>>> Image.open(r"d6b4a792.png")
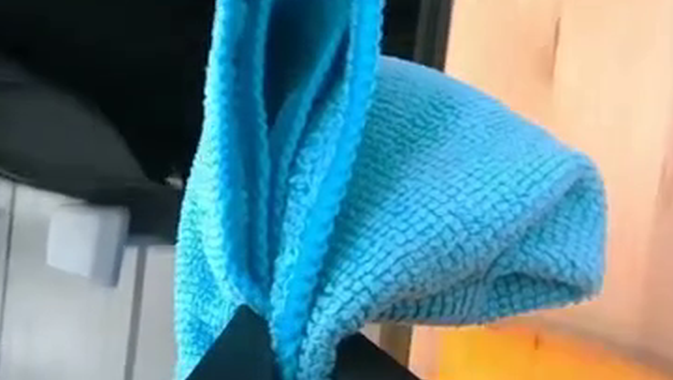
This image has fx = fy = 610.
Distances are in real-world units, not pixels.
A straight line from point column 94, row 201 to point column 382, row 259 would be 670 millimeters long.
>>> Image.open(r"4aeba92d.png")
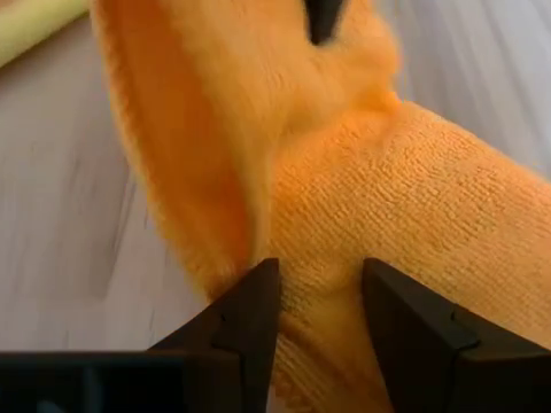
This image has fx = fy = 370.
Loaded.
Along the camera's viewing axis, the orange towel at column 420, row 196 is 117 millimeters out.
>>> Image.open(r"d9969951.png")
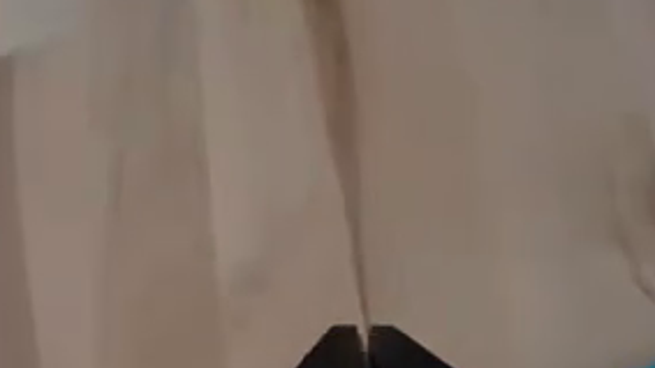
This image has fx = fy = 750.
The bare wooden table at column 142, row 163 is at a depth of 267 millimeters.
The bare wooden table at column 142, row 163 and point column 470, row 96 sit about 116 millimeters from each other.
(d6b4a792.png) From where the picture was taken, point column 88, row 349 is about 2564 millimeters away.
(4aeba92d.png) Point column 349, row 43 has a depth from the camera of 125 millimeters.
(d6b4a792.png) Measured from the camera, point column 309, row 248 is 86 millimeters away.
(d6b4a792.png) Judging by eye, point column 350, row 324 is 84 millimeters from the camera.
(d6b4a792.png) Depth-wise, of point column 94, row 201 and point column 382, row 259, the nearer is point column 382, row 259.
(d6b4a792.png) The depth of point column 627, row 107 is 263 millimeters.
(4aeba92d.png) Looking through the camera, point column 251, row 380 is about 67 millimeters away.
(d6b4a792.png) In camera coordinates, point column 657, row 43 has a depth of 258 millimeters.
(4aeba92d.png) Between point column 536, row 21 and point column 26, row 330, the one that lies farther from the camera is point column 536, row 21.
